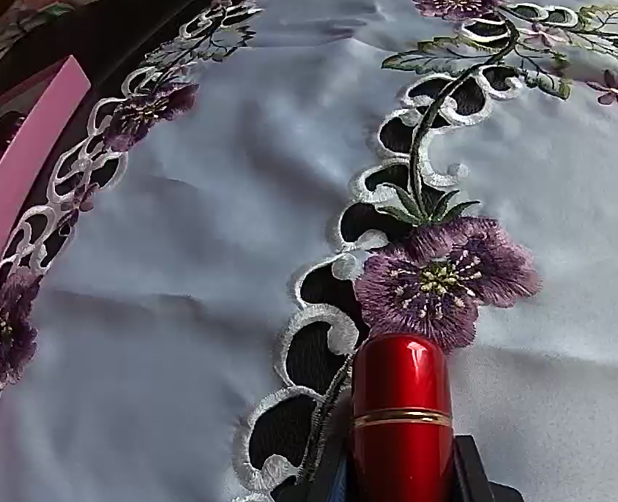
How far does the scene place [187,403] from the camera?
0.448ft

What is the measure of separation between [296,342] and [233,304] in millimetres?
28

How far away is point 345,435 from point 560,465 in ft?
0.202

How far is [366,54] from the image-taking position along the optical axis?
0.223 meters

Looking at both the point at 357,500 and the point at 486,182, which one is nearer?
the point at 357,500

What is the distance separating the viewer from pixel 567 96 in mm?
181

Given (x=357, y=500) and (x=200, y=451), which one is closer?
(x=357, y=500)

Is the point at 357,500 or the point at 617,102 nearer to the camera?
the point at 357,500

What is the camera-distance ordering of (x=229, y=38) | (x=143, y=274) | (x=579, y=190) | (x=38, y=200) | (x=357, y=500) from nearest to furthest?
(x=357, y=500) → (x=579, y=190) → (x=143, y=274) → (x=38, y=200) → (x=229, y=38)

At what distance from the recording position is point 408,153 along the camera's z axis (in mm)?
175

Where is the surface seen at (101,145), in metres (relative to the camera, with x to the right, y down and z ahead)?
(-0.120, -0.063, 0.234)

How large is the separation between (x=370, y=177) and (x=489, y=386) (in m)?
0.091

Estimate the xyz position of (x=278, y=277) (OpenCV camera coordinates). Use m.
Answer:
(-0.011, 0.009, 0.155)

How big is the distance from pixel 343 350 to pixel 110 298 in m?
0.098

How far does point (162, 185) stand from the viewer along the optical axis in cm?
19.9

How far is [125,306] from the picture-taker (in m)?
0.165

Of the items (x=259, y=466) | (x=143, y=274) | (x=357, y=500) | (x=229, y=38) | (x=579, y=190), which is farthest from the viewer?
(x=229, y=38)

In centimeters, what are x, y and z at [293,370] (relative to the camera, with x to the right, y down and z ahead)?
(-0.5, 3.6, 13.5)

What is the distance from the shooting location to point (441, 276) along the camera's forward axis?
5.59 inches

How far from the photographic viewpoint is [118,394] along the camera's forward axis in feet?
0.474

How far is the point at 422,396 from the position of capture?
0.101 metres

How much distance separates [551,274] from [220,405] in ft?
0.381

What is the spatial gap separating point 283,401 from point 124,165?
15.3 cm
